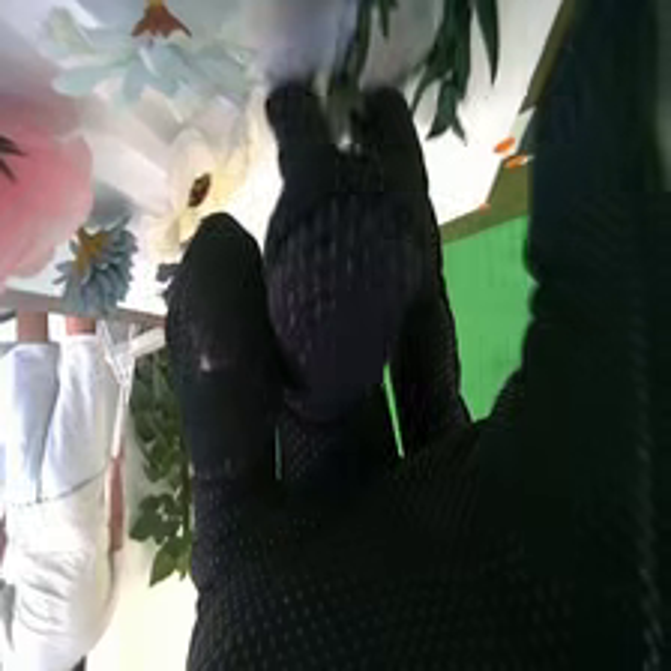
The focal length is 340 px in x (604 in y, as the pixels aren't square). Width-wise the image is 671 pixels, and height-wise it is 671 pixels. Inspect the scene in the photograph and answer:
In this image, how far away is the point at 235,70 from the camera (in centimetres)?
11.4

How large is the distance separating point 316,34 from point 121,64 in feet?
0.197

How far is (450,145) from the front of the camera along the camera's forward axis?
180 millimetres

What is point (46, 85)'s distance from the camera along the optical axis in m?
0.100

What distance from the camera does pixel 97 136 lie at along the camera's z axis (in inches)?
4.66

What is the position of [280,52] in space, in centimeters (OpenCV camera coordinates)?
(-2.0, -5.3, 11.3)

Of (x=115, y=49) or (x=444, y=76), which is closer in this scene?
(x=115, y=49)

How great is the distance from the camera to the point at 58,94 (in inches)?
4.06

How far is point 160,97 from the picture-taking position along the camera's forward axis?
114mm

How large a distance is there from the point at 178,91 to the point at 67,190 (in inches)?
1.61

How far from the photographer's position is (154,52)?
10.2 cm

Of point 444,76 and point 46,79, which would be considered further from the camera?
point 444,76

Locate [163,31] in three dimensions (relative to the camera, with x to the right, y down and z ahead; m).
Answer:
(-0.051, -0.050, 0.098)

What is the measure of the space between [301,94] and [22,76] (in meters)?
0.082

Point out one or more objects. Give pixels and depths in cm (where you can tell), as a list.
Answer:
- pink flower (37, 187): 10.5 cm
- cream flower (196, 184)
- blue flower (97, 268)

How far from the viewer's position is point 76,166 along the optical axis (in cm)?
11.4
